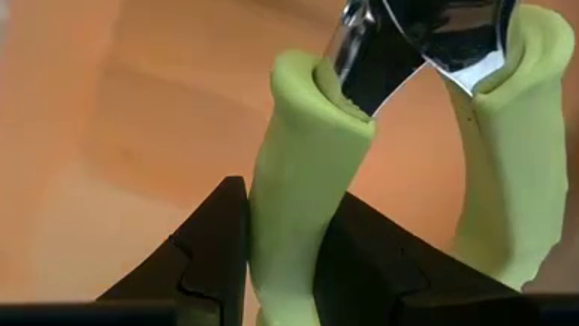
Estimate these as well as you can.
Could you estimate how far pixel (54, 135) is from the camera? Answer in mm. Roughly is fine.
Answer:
About 180 millimetres
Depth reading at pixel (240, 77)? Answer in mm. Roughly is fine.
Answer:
About 168 millimetres
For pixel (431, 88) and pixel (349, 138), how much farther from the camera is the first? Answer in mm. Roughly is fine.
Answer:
About 95 millimetres
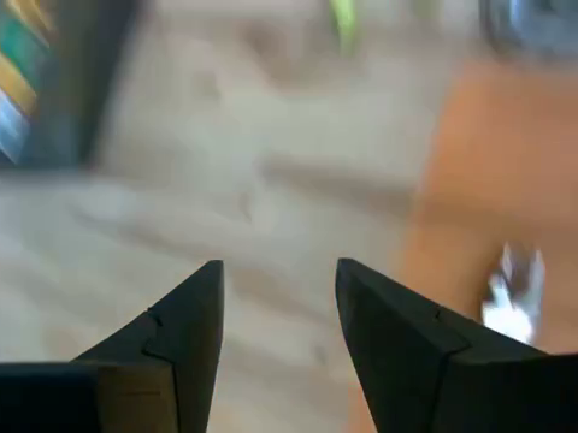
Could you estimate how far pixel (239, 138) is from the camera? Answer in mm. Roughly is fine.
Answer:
About 269 millimetres
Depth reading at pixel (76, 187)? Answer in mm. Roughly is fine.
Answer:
About 303 millimetres
